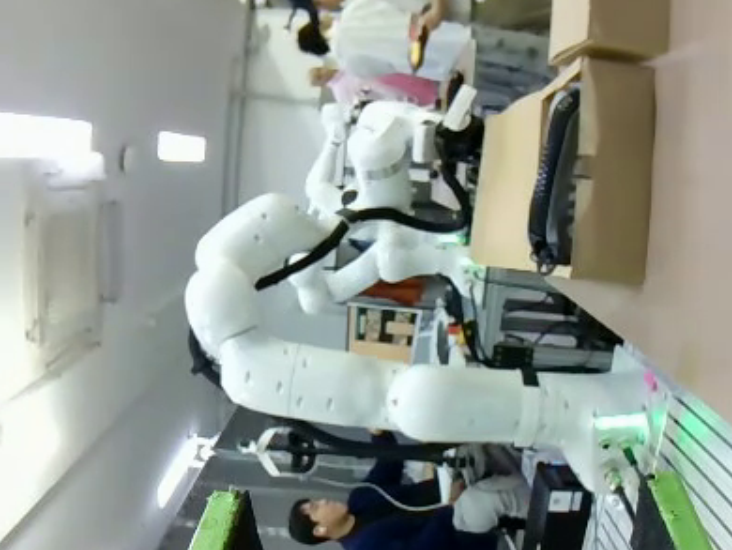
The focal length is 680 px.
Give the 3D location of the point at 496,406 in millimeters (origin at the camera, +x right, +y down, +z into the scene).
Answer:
(183, 184, 940)

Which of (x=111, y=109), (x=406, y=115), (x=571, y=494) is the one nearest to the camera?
(x=406, y=115)

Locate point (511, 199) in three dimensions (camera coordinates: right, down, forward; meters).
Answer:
(0.205, -0.108, 0.956)

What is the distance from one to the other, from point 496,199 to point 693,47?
447 mm

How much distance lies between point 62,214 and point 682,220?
298.3 centimetres

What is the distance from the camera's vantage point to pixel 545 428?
94.5cm

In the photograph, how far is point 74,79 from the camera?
3.013m

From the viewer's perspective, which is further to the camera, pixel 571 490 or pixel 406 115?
pixel 571 490

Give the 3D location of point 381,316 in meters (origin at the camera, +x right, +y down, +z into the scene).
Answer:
(0.081, 0.212, 3.528)

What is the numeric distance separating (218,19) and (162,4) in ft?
3.937

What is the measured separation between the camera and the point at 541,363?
2451mm

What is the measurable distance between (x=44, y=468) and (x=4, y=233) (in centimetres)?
108.7

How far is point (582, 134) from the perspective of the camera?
2.290 feet

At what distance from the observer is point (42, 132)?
277.5cm

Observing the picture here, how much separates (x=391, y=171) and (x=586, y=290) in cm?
43.2

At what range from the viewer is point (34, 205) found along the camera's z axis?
2.759m

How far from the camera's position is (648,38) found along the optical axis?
65.6cm

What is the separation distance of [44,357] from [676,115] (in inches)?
115.04

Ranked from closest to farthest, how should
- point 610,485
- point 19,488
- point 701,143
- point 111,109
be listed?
point 701,143, point 610,485, point 19,488, point 111,109

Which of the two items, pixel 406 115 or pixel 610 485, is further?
pixel 406 115

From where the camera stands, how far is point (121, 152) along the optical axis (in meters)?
3.665

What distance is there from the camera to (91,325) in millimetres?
3369

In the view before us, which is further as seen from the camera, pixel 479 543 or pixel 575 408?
pixel 479 543
